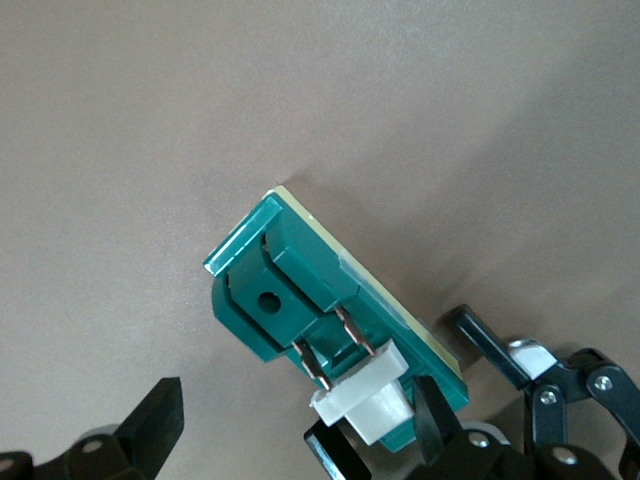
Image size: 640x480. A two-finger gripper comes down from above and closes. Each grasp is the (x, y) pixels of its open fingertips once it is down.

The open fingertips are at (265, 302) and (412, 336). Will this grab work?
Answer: No

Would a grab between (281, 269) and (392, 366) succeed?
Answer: No

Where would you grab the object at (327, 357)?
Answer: [[287, 363], [394, 270]]

